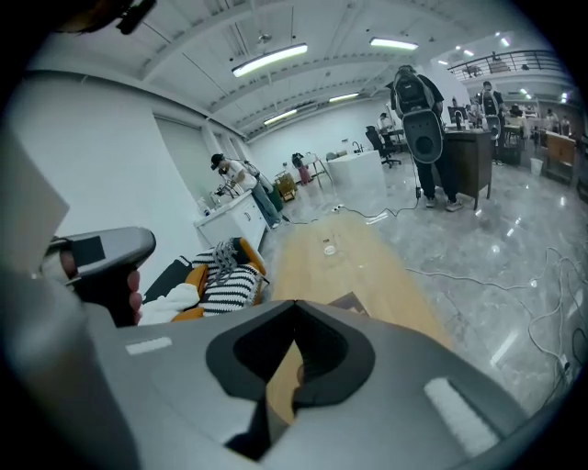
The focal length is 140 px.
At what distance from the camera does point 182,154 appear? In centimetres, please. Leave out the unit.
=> 161.2
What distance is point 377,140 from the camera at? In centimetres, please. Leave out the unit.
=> 287.2
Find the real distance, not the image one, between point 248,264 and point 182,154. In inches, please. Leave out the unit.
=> 82.4
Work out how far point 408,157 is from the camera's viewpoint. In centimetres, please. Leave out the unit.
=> 309.0
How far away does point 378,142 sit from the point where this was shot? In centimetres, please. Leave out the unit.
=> 288.6
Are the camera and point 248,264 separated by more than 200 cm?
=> nope
